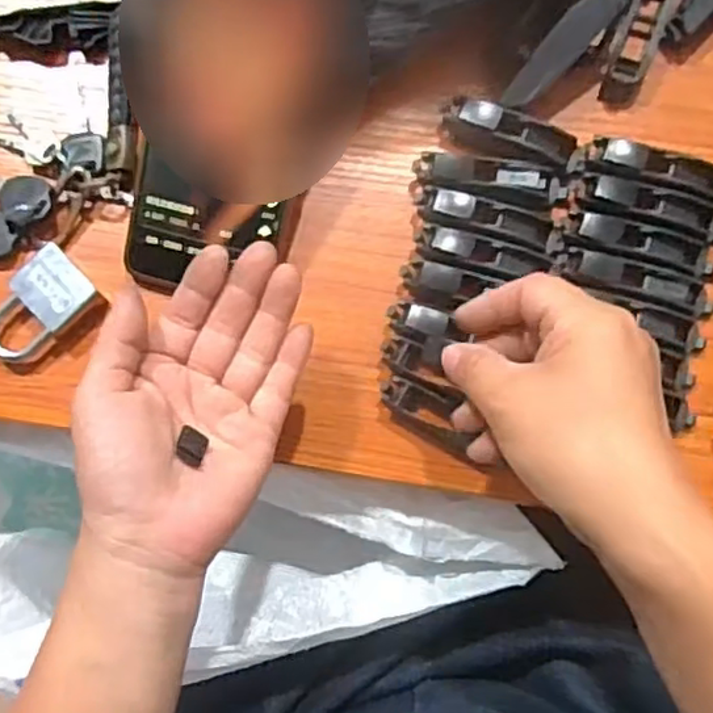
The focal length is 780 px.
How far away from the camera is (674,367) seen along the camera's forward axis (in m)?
0.40

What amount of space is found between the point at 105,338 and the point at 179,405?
42 millimetres

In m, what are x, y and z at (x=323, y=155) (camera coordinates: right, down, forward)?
(-0.017, -0.094, 0.382)

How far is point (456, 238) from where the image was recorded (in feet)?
1.38

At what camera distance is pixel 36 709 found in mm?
293

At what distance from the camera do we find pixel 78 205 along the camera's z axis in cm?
40.5

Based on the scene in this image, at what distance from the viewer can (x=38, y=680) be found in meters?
0.30

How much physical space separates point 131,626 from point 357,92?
0.25 metres

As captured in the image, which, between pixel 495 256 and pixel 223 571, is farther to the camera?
pixel 223 571

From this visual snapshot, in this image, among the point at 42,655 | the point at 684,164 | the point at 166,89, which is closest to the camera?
the point at 42,655

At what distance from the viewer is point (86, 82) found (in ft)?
1.40

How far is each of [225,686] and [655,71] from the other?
0.41 meters

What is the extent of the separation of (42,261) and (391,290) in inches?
7.05

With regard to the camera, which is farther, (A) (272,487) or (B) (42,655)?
(A) (272,487)

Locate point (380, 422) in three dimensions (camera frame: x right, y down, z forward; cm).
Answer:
(1.1, 3.4, 39.7)

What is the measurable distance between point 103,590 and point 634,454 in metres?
0.20

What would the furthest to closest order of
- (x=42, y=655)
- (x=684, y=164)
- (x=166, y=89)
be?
(x=684, y=164) → (x=166, y=89) → (x=42, y=655)

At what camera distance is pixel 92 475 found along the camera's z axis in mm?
293

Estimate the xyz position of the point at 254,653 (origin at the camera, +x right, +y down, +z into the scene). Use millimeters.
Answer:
(-53, 152, 383)

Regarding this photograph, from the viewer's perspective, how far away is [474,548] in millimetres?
422

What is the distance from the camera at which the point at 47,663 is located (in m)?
0.30

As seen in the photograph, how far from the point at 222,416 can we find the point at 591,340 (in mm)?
151

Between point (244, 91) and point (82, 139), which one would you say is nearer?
point (244, 91)
